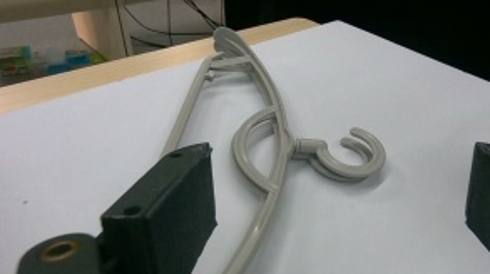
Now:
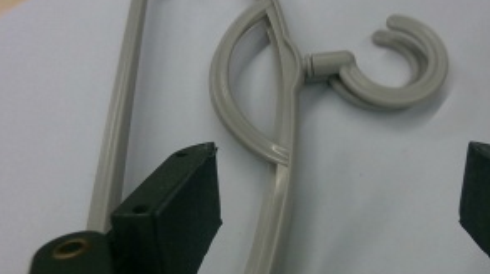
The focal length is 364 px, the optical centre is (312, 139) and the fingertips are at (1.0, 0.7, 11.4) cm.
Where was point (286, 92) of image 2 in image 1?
[281, 157]
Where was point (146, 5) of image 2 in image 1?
[197, 98]
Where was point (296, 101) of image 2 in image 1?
[286, 163]
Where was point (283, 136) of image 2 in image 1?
[275, 178]
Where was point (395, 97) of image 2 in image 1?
[351, 170]
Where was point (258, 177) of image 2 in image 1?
[252, 205]
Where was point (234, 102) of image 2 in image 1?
[247, 157]
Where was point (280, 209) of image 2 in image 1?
[266, 216]
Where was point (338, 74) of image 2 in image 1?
[315, 153]
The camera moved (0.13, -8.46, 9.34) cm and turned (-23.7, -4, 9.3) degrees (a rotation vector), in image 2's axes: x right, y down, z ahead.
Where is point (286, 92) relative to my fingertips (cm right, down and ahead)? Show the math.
In image 1: (281, 157)
Lens distortion: small
Corrected for the turn = (281, 157) rotated by (23.7, 4, -9.3) degrees = (296, 4)
Parallax in y = 4 - 92 = -88 px
Pixels from centre = 4 - 139 = -135 px
Depth = (focal length * move down - pixels from centre * move ahead) / parallax = (364 * (-8.46) - (-135) * 9.34) / (-88) = (-3079.44 - (-1260.9)) / (-88) = -1818.54 / (-88) = 20.7 cm
Right of the camera = (x - centre x) * depth / focal length = (286 - 312) * 20.7 / 364 = -1.5 cm
Down from the camera = (y - centre y) * depth / focal length = (92 - 139) * 20.7 / 364 = -2.7 cm
Offset = (right, down, depth) - fingertips = (-1.5, -2.7, 20.7) - (1.0, 0.7, 11.4) = (-2.5, -3.4, 9.3) cm
Between the fingers? no
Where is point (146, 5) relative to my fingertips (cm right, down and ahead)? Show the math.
In image 1: (197, 98)
Lens distortion: small
Corrected for the turn = (197, 98) rotated by (23.7, 4, -9.3) degrees = (192, -48)
Parallax in y = -48 - 5 = -53 px
Pixels from centre = -48 - 139 = -187 px
Depth = (focal length * move down - pixels from centre * move ahead) / parallax = (364 * (-8.46) - (-187) * 9.34) / (-53) = (-3079.44 - (-1746.58)) / (-53) = -1332.86 / (-53) = 25.1 cm
Right of the camera: about -11.6 cm
Down from the camera: about -9.3 cm
Offset = (right, down, depth) - fingertips = (-11.6, -9.3, 25.1) - (1.0, 0.7, 11.4) = (-12.6, -10.0, 13.7) cm
Between the fingers? no
